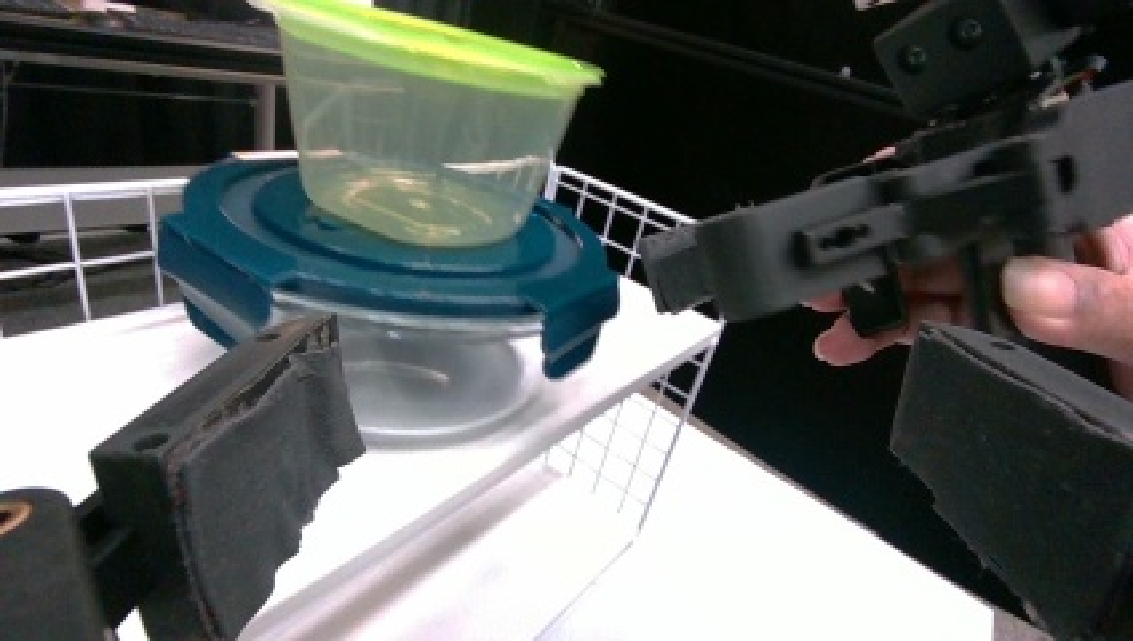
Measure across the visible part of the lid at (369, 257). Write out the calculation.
Real size ≈ 13.8 cm
Opposite edges: (164, 222), (615, 299)
Apparent size = √((615 - 164)² + (299 - 222)²) = 458 px
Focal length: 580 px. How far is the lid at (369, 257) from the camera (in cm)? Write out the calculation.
Distance from the camera = focal length · real size / apparent size = 580 · 13.8 / 458 = 17.5 cm
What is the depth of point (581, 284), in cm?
19.4
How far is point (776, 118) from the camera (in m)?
1.15
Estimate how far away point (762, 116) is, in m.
1.16
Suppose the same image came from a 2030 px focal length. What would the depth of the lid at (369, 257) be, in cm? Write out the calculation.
Distance from the camera = focal length · real size / apparent size = 2030 · 13.8 / 458 = 61.2 cm
